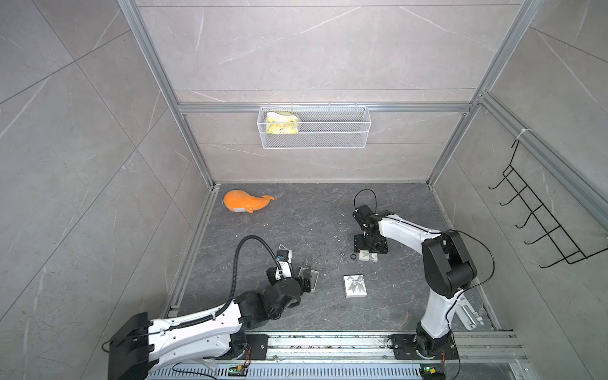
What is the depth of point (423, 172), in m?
1.231
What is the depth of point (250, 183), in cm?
123.4
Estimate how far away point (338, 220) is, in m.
1.078
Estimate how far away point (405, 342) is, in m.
0.752
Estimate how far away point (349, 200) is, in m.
1.151
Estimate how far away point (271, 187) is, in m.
1.205
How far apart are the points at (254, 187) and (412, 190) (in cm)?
82.7
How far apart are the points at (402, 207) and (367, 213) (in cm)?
42.2
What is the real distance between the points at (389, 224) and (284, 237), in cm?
50.2
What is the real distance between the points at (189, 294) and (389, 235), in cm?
75.6
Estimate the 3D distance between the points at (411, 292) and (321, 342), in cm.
38.0
